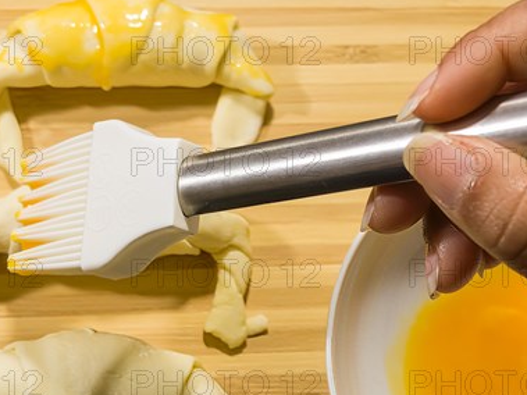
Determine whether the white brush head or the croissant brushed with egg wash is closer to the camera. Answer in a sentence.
Weighing the white brush head against the croissant brushed with egg wash for camera distance, the nearer is the white brush head.
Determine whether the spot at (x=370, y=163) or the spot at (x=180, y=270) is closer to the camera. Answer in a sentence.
Weighing the spot at (x=370, y=163) against the spot at (x=180, y=270) for camera distance, the nearer is the spot at (x=370, y=163).
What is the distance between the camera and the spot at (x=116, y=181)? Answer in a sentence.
In this image, the depth of the spot at (x=116, y=181) is roughly 0.333 m.
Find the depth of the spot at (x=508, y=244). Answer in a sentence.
The camera is separated from the spot at (x=508, y=244) by 0.295 m.
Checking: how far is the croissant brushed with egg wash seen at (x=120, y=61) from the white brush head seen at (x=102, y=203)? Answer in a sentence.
The estimated distance from the white brush head seen at (x=102, y=203) to the croissant brushed with egg wash seen at (x=120, y=61) is 0.077 m.
